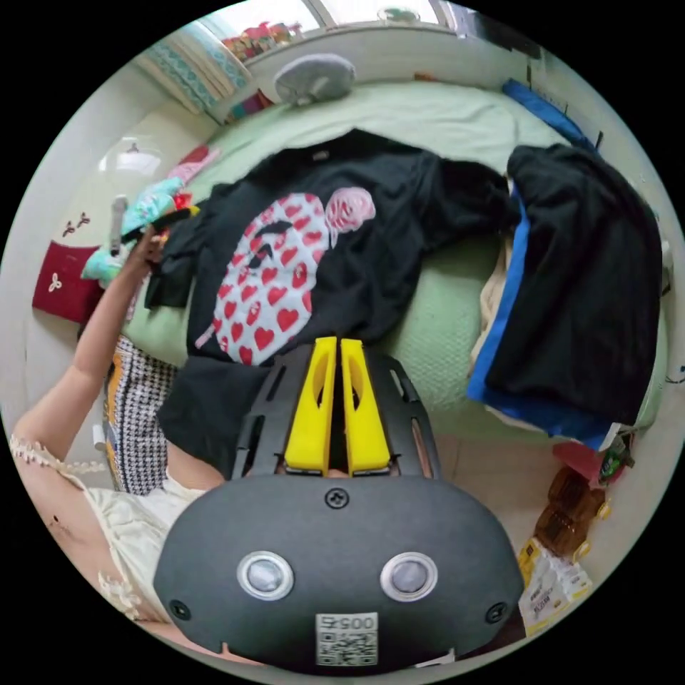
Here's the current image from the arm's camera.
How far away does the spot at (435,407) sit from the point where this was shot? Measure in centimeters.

Estimated at 20.2cm.

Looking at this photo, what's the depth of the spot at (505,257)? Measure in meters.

Estimated at 0.154m.

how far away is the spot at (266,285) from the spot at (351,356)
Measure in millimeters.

Somewhere around 232mm.

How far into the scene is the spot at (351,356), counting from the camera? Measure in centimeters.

It's about 10.3cm away.

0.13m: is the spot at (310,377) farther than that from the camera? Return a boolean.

false

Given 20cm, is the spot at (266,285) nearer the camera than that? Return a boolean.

false

